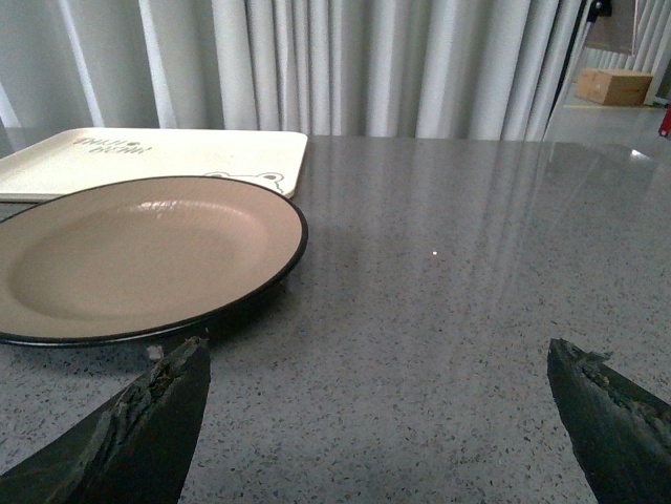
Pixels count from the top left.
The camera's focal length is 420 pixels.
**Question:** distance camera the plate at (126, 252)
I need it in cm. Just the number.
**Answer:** 32.1

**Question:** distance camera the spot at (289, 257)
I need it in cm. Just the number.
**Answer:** 26.3

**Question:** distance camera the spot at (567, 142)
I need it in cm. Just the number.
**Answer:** 70.4

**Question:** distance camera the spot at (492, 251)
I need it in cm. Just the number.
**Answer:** 37.8

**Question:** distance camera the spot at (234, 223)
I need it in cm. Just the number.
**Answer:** 34.6

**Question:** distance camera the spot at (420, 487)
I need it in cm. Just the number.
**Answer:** 18.7

